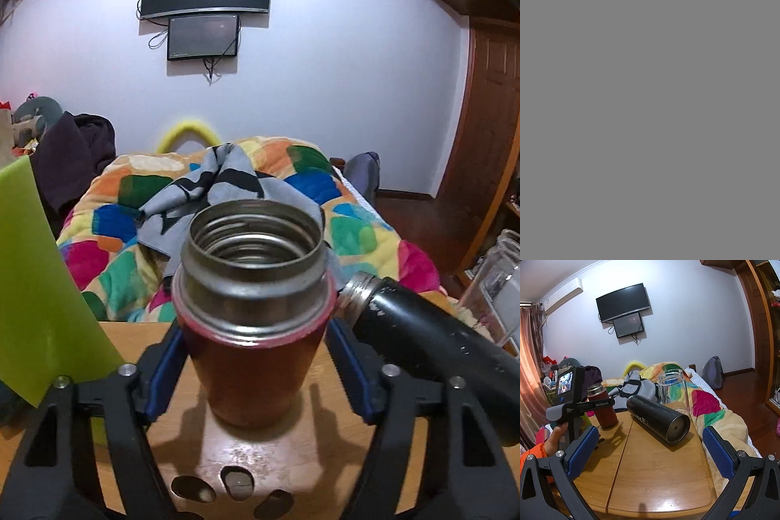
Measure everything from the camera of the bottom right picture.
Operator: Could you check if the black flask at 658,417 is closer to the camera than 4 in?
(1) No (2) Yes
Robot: 1
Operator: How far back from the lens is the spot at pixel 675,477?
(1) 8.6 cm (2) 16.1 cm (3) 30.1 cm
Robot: 2
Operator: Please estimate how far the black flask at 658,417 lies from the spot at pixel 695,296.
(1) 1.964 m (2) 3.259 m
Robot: 1
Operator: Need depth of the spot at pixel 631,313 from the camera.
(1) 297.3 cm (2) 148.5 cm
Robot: 2
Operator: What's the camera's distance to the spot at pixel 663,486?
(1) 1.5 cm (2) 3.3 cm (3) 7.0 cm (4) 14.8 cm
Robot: 4
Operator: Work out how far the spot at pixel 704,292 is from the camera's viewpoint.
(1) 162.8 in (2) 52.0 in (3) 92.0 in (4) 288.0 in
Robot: 2
